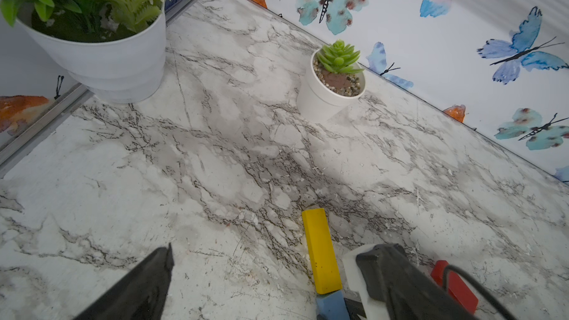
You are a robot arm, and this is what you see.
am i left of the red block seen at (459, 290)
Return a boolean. true
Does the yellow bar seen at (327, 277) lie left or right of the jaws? I'd say right.
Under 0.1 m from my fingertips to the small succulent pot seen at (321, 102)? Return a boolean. false
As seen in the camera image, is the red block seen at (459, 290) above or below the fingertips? In the camera image, the red block seen at (459, 290) is below the fingertips.
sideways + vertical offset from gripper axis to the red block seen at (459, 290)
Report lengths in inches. You'd move 10.4 in right and 9.0 in down.
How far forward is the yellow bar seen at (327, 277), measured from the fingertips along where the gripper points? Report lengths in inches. 3.7 in or so.
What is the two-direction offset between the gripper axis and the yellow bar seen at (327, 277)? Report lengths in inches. It's 2.7 in right and 6.8 in down.
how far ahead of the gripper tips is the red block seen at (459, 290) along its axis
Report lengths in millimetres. It's 109 mm.
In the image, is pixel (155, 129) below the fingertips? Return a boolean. False.
